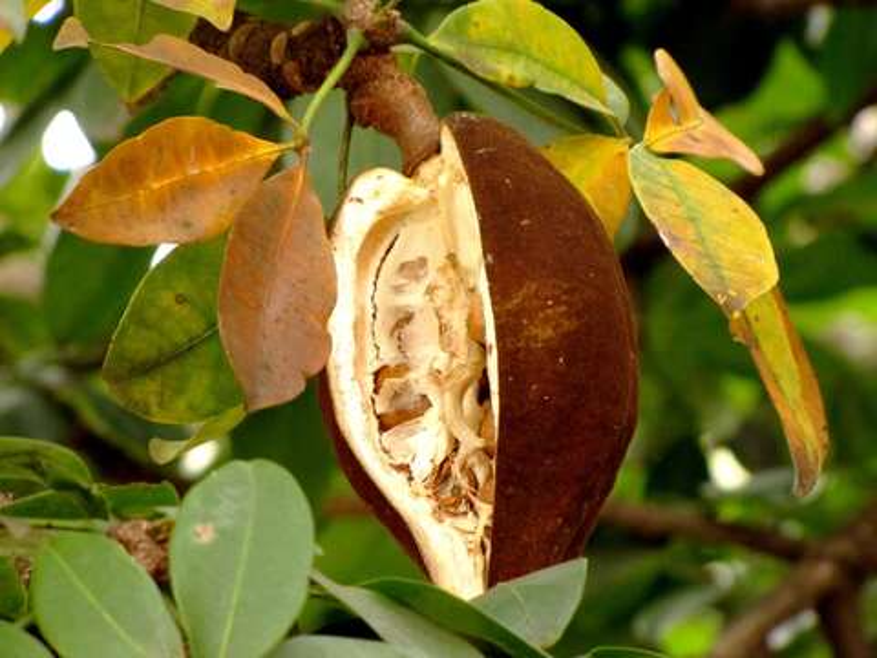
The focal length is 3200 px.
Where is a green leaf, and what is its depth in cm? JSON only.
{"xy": [174, 342], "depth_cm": 141.5}
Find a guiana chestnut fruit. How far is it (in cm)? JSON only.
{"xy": [481, 357], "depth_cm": 135.3}
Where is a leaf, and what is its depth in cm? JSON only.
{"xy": [278, 291], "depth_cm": 129.6}
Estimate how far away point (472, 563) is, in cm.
132.4
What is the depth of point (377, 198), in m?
1.36
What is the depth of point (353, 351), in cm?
135.0
